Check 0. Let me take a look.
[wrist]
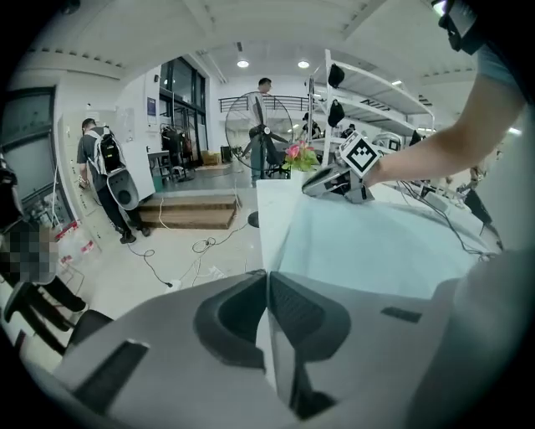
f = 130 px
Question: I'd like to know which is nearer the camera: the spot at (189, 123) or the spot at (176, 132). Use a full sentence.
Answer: Of the spot at (189, 123) and the spot at (176, 132), nearest the camera position is the spot at (176, 132).

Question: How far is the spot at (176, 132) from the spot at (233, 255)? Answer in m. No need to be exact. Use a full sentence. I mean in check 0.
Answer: The spot at (176, 132) and the spot at (233, 255) are 3.4 m apart.

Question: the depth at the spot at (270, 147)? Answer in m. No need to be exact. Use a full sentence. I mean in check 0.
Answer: From where the picture was taken, the spot at (270, 147) is about 1.3 m away.

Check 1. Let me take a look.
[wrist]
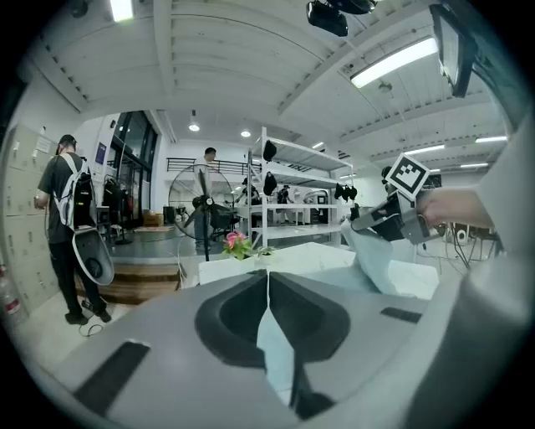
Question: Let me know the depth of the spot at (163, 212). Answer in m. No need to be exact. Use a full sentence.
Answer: The distance from the camera to the spot at (163, 212) is 4.9 m.

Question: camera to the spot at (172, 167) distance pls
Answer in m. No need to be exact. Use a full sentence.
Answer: The camera's distance to the spot at (172, 167) comes out to 5.7 m.

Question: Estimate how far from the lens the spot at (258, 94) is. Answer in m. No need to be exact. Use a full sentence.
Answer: The distance from the camera to the spot at (258, 94) is 1.7 m.

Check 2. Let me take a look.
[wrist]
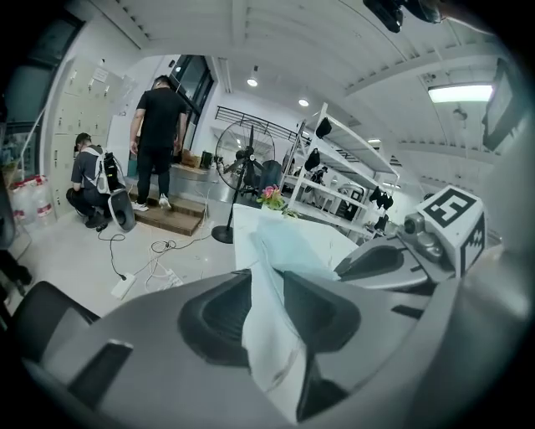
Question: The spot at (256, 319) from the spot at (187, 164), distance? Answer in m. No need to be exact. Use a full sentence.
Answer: The actual distance between the spot at (256, 319) and the spot at (187, 164) is close to 6.0 m.

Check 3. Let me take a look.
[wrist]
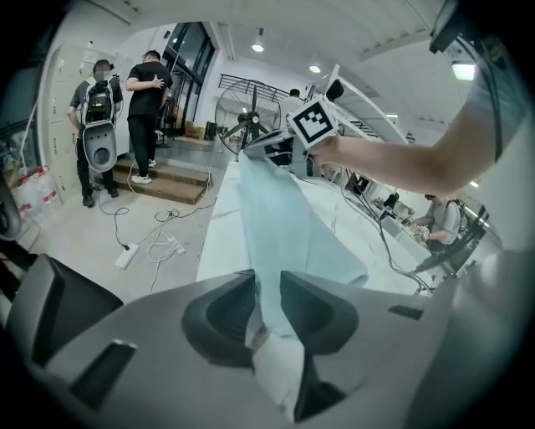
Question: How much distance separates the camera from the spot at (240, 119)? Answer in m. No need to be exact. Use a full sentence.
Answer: The spot at (240, 119) appears at a camera distance of 1.1 m.

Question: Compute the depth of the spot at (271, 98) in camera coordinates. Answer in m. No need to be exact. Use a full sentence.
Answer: The range from the camera to the spot at (271, 98) is 5.2 m.

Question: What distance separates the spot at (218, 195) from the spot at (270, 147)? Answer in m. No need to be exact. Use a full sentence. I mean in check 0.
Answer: The 3D distance between the spot at (218, 195) and the spot at (270, 147) comes to 1.1 m.

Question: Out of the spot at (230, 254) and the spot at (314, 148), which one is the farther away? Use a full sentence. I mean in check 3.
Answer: Between the spot at (230, 254) and the spot at (314, 148), the one lying at greater depth is the spot at (314, 148).

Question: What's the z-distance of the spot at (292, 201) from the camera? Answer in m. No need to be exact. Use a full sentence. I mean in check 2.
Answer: The estimated depth of the spot at (292, 201) from the camera is 1.5 m.

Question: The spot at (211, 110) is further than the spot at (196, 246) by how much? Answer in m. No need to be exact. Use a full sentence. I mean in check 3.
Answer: From the viewpoint, the spot at (211, 110) is farther than the spot at (196, 246) by approximately 3.9 m.

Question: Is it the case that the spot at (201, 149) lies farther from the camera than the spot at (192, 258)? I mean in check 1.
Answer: yes

